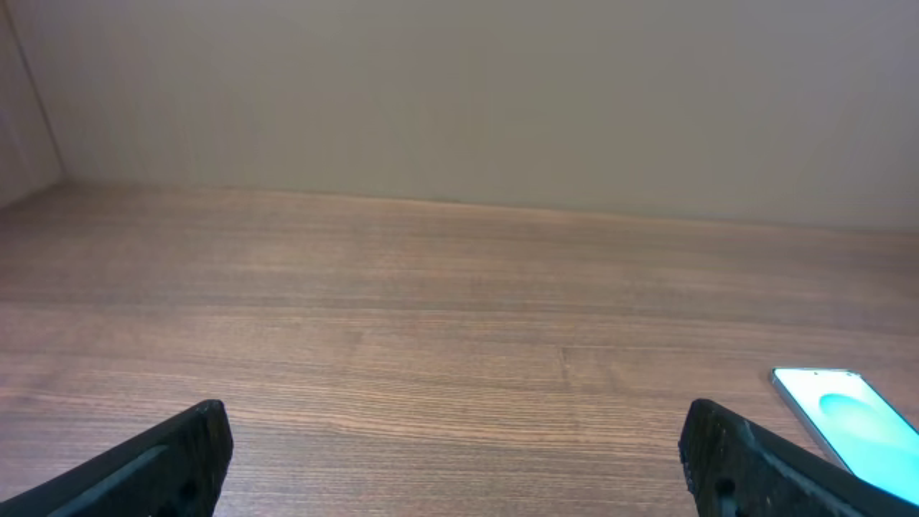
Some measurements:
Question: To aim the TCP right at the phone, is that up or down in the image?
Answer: down

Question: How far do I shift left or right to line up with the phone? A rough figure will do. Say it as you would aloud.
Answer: two hundred seventy-three millimetres right

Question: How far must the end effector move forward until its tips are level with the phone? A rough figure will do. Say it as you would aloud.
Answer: one hundred fifty-five millimetres

